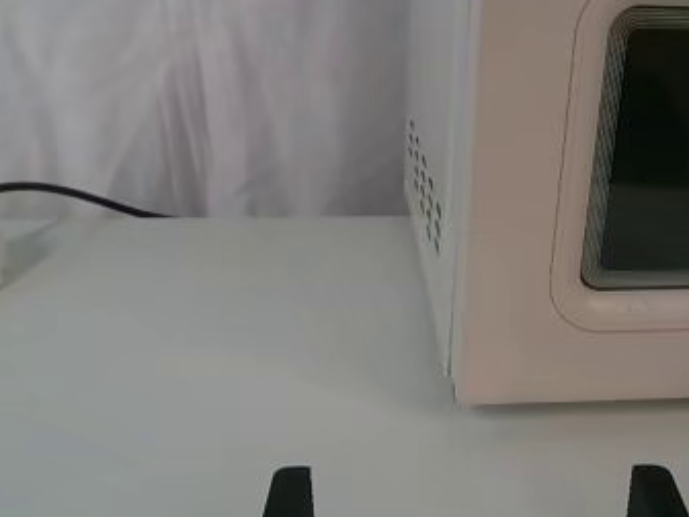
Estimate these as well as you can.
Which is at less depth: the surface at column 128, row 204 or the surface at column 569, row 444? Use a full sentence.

Of the surface at column 128, row 204 and the surface at column 569, row 444, the camera is closer to the surface at column 569, row 444.

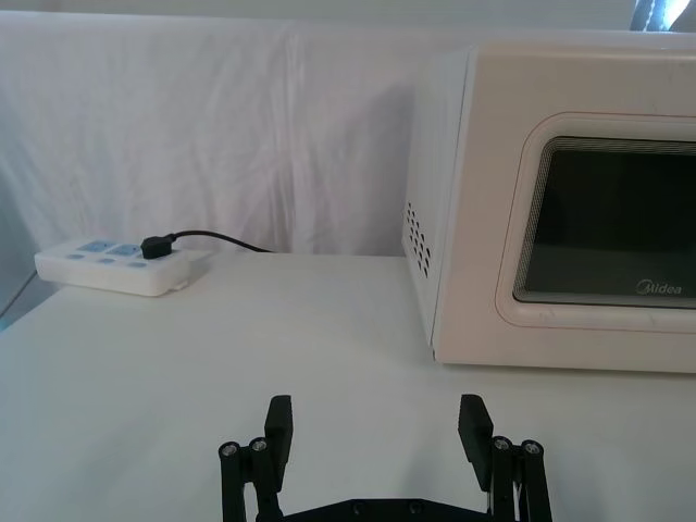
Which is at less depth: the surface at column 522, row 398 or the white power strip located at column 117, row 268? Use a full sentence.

Of the surface at column 522, row 398 and the white power strip located at column 117, row 268, the camera is closer to the surface at column 522, row 398.

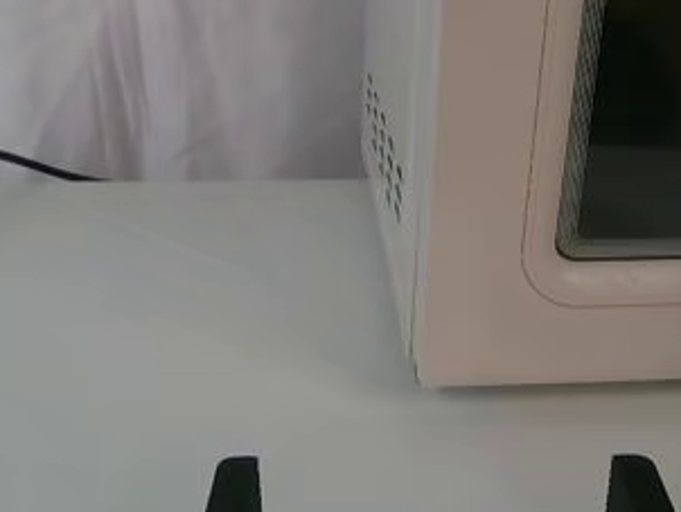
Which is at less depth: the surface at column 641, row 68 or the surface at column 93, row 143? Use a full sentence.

Of the surface at column 641, row 68 and the surface at column 93, row 143, the camera is closer to the surface at column 641, row 68.

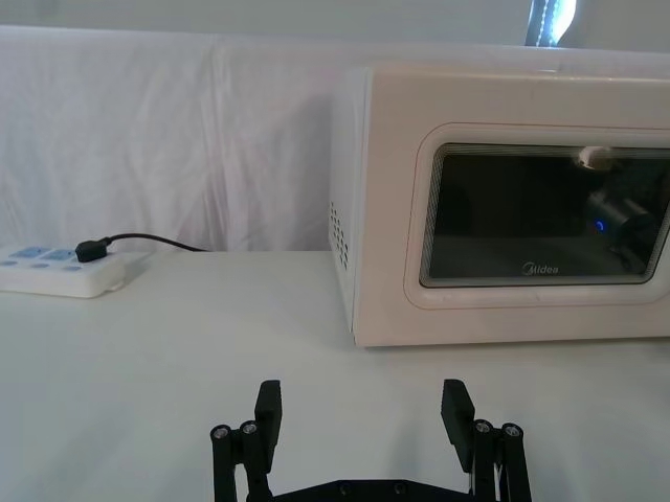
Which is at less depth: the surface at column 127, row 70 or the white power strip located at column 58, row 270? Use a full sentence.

Of the surface at column 127, row 70 and the white power strip located at column 58, row 270, the camera is closer to the white power strip located at column 58, row 270.

